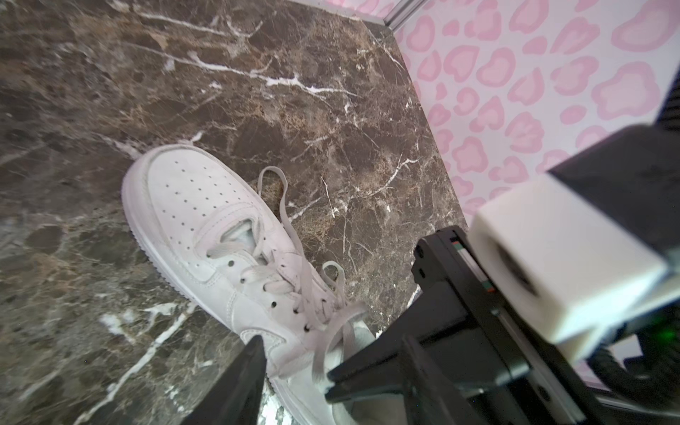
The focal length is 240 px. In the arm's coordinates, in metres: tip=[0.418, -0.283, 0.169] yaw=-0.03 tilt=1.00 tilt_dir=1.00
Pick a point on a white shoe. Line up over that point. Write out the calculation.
White shoe: pixel (211, 235)
Spot straight below the gripper: (236, 329)
Offset right in the picture ≈ -0.029 m
Offset up in the picture ≈ 0.057 m
Picture right, in the arm's axes = (cos(yaw), sin(yaw)) = (cos(-0.03), sin(-0.03)) = (1.000, -0.030)
Picture up, in the arm's axes = (-sin(yaw), cos(yaw)) = (0.030, 1.000)
Move = offset right × picture right + offset up × picture up = -0.029 × (1.000, -0.030) + 0.057 × (0.030, 1.000) = (-0.027, 0.058) m
New position = tip + move = (0.418, -0.283) + (-0.027, 0.058) = (0.391, -0.225) m
Length of the move = √((-0.027)² + 0.058²) = 0.064 m
Already lined up (within 0.02 m)? 0.064 ≥ 0.02, so no
